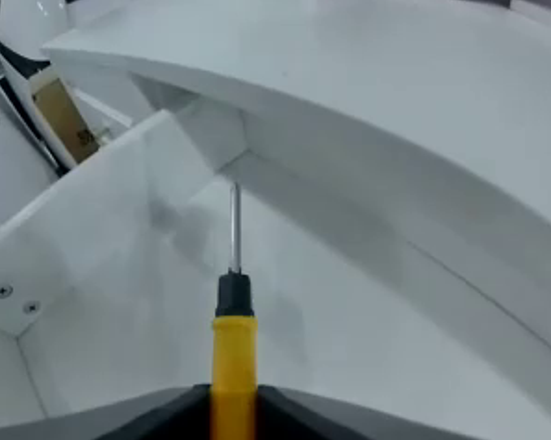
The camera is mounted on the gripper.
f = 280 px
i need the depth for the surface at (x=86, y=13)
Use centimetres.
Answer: About 63.6 centimetres.
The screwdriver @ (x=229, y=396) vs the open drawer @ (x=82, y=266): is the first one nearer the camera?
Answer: yep
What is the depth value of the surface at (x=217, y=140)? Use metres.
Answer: I'd say 0.249 metres.
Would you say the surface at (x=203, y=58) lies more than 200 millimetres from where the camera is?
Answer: nope
